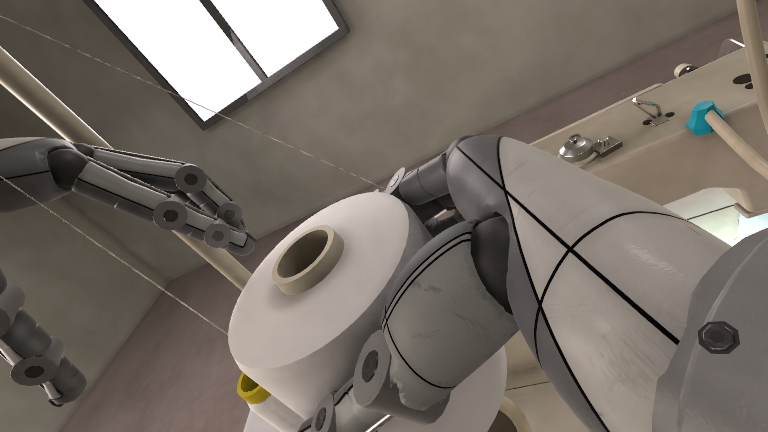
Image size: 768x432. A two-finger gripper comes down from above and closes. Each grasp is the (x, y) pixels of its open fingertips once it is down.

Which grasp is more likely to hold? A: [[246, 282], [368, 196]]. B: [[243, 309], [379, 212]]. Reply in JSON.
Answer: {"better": "B", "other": "slips"}

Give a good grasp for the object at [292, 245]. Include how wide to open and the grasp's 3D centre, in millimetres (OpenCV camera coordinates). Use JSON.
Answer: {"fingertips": [[262, 308], [356, 219]], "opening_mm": 56, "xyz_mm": [-33, 21, 162]}

